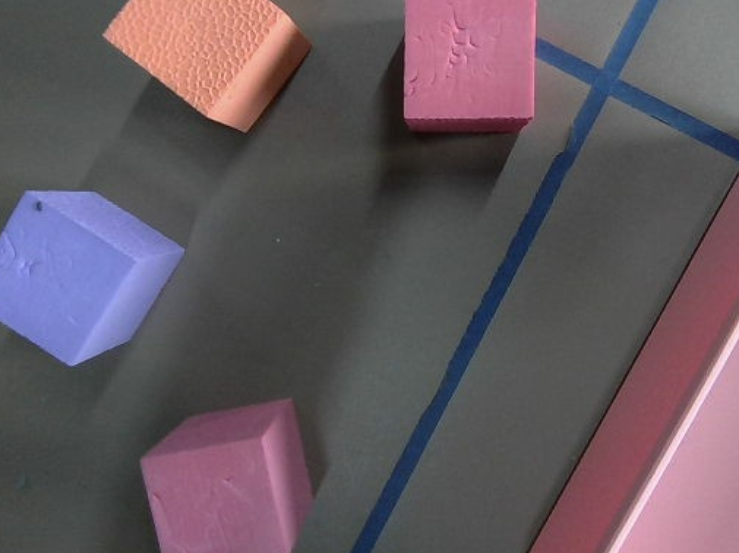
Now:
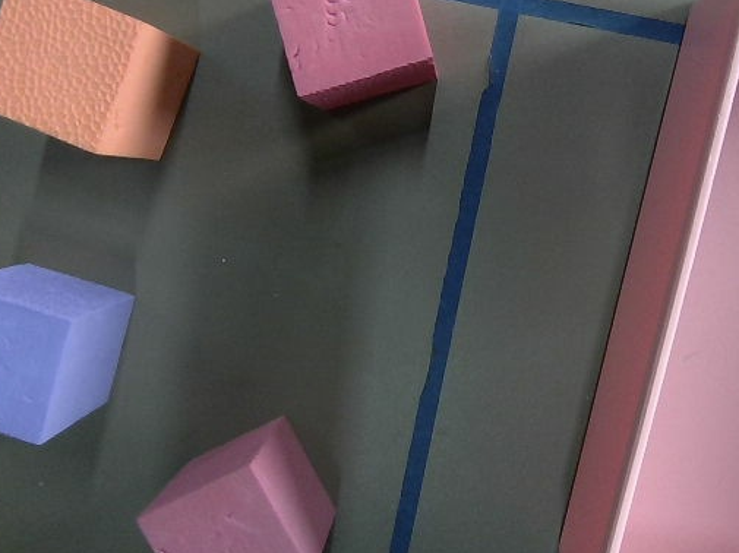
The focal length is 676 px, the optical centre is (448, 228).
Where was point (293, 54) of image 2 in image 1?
[410, 80]
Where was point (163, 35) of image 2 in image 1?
[292, 26]
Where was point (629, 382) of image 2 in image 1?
[629, 455]
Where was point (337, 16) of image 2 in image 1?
[459, 58]
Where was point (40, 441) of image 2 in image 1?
[72, 362]
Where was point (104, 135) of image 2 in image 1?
[218, 102]
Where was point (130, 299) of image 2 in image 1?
[181, 252]
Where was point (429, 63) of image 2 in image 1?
[526, 121]
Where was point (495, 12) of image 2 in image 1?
[588, 87]
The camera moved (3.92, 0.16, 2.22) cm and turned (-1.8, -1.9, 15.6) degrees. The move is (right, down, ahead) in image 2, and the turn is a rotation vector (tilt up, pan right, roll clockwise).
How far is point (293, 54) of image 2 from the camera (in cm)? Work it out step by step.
Same point in image 1: (410, 80)
Lens distortion: small
Without the rotation = (410, 80) rotated by (1.8, 1.9, -15.6) degrees = (391, 71)
Disparity in x = 391 - 293 = 98 px
Pixels from centre = 391 - 448 = -57 px
Depth = (focal length · move right - pixels from centre · move ahead) / disparity = (676 · 3.92 - (-57) · 2.22) / 98 = (2649.92 - (-126.54)) / 98 = 2776.46 / 98 = 28.3 cm
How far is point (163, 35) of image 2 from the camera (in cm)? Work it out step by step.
Same point in image 1: (292, 26)
Lens distortion: small
Without the rotation = (292, 26) rotated by (1.8, 1.9, -15.6) degrees = (263, 51)
Disparity in x = 263 - 163 = 100 px
Pixels from centre = 263 - 448 = -185 px
Depth = (focal length · move right - pixels from centre · move ahead) / disparity = (676 · 3.92 - (-185) · 2.22) / 100 = (2649.92 - (-410.7)) / 100 = 3060.62 / 100 = 30.6 cm
